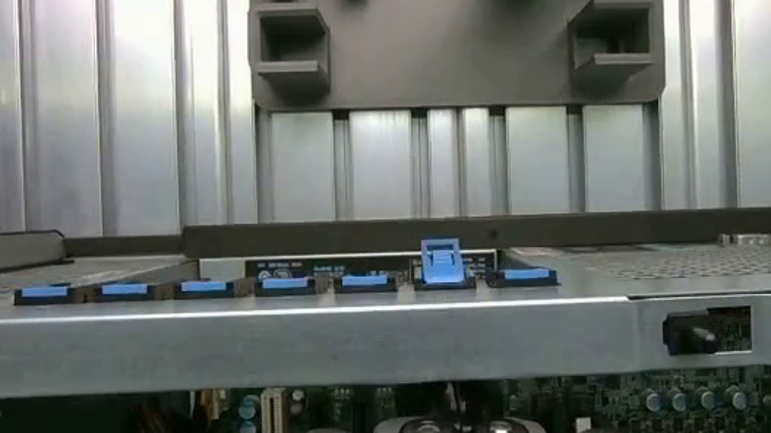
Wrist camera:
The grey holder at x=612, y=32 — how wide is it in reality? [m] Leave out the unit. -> 0.041
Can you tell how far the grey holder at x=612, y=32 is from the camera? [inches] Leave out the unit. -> 11.1
